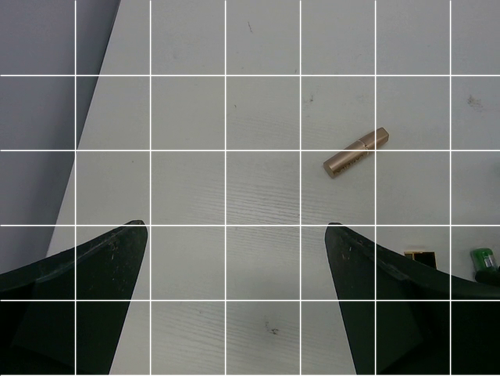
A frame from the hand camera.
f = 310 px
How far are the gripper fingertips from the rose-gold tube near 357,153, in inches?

10

